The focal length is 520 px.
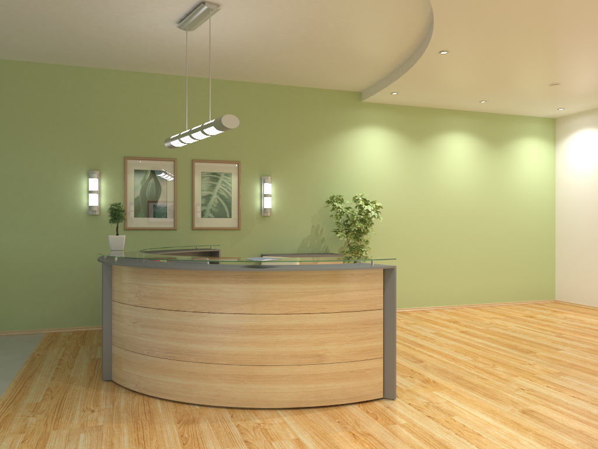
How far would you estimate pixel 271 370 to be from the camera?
3919 mm

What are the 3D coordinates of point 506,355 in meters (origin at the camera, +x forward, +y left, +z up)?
(5.60, -2.24, -1.41)

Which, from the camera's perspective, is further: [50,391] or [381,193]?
[381,193]

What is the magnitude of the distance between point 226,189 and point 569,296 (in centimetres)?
630

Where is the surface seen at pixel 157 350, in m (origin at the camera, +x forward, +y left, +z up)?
(4.16, 1.13, -1.01)

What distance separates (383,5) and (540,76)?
9.77ft

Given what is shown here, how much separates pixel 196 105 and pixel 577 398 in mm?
5772

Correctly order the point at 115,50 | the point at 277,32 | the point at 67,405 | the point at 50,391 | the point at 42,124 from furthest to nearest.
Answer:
the point at 42,124, the point at 115,50, the point at 277,32, the point at 50,391, the point at 67,405

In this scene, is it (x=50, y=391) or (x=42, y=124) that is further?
(x=42, y=124)

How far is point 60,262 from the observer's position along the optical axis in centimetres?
678

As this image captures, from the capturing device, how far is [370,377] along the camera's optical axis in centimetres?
410

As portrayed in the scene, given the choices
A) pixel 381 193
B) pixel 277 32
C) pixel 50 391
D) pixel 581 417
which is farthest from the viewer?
pixel 381 193

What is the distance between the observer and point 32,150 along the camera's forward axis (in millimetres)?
6677

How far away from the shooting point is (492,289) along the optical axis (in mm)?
8990

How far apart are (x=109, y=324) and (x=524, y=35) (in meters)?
4.97

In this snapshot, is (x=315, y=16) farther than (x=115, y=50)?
No

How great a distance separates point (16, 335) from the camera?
21.6ft

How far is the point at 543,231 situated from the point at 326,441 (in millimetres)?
7452

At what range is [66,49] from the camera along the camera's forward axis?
6219 mm

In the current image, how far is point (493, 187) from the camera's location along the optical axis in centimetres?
899

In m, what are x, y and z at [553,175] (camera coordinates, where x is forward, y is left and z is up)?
(9.43, -4.64, 0.90)

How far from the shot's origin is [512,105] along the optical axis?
843 cm

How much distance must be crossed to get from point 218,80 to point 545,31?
4.27 metres
